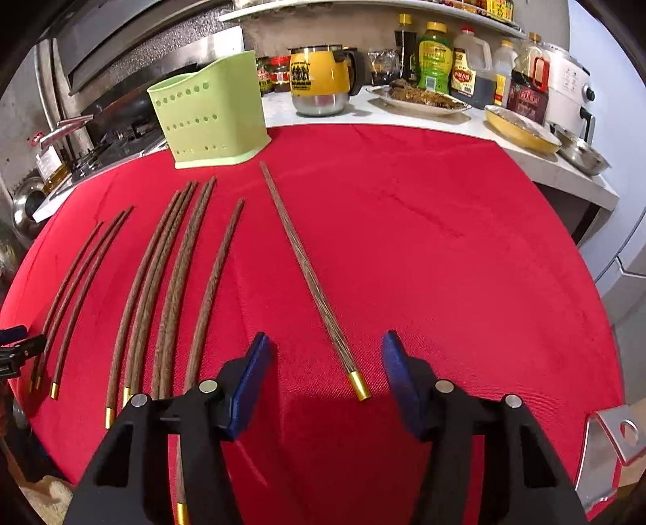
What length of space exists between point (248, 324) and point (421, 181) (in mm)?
198

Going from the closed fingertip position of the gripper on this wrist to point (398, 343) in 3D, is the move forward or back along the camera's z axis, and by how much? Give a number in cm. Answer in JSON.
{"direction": "back", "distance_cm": 2.5}

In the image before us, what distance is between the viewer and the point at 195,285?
15.9 cm

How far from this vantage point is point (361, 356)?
4.89 inches

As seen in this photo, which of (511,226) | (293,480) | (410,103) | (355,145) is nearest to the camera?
(293,480)

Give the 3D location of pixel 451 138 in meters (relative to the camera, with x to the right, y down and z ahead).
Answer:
(0.182, -0.200, 0.288)

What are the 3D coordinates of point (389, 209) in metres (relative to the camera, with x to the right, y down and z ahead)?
(0.051, -0.054, 0.192)

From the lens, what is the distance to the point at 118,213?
9.53 inches

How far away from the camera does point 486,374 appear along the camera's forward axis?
109 mm

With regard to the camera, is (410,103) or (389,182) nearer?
(389,182)

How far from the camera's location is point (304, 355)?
0.127 meters

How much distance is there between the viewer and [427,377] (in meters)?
0.082

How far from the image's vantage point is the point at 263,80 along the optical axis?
1.752 ft

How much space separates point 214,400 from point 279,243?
0.411ft

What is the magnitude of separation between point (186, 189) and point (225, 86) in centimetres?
12.5

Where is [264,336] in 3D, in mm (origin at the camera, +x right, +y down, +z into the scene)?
(-29, 29, 113)

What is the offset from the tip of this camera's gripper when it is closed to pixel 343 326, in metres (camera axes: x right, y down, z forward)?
(0.009, -0.009, 0.006)

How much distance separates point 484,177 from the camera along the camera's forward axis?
223 millimetres

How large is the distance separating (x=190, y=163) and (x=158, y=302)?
222mm

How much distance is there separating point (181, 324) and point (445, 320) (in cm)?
16.5

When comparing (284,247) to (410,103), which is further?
(410,103)

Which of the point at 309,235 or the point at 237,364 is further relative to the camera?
the point at 309,235

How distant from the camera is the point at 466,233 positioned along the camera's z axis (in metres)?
0.172

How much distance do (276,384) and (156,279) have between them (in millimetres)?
125

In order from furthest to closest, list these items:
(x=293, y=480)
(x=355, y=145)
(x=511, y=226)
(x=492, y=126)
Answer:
(x=492, y=126), (x=355, y=145), (x=511, y=226), (x=293, y=480)

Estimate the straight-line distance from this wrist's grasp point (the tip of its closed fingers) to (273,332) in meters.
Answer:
0.032

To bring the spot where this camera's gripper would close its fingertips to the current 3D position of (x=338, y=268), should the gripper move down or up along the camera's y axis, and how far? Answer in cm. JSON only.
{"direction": "up", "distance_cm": 4.1}
